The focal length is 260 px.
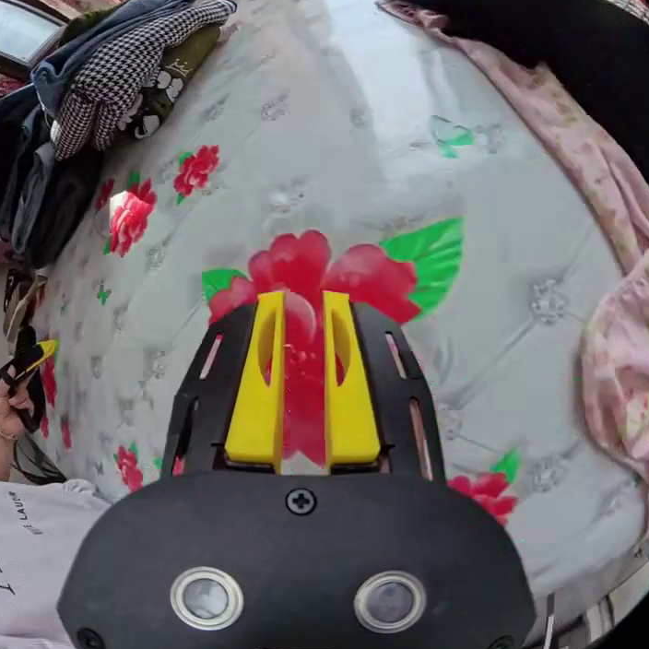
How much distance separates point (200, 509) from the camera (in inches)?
1.67

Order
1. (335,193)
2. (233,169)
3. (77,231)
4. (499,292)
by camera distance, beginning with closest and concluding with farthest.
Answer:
(499,292)
(335,193)
(233,169)
(77,231)

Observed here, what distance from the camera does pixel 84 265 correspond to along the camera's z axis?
1.212ft

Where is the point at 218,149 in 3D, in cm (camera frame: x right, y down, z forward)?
(-12.8, -21.6, 25.5)

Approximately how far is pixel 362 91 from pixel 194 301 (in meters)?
0.285

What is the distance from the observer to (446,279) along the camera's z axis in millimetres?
173

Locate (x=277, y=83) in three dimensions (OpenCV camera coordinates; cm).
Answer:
(-5.1, -30.3, 23.3)

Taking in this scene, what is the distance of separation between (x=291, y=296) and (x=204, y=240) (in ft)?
0.424

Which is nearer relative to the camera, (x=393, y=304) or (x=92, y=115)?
(x=393, y=304)

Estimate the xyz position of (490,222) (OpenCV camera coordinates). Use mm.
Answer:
(126, -71, 162)

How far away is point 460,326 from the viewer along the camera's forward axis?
0.555 feet

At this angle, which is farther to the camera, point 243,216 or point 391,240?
point 243,216

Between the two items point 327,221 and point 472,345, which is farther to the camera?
point 327,221

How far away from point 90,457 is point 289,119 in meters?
0.658

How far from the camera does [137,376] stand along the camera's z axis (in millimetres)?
280

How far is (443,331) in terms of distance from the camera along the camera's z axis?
17.3 centimetres

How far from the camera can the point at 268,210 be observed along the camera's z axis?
0.737 ft

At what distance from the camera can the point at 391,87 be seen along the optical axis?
186 millimetres

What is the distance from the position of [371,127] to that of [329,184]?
0.072 m

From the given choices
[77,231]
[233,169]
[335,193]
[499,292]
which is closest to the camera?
[499,292]

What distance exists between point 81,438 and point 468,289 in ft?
2.210

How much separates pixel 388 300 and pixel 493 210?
0.108 m

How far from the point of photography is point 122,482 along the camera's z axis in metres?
0.296
